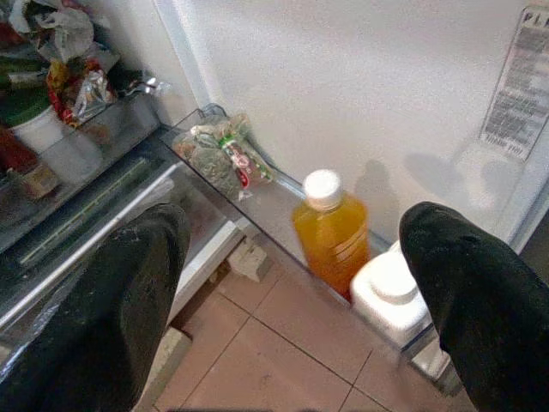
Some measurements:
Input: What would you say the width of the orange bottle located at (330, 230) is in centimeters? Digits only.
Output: 6.3
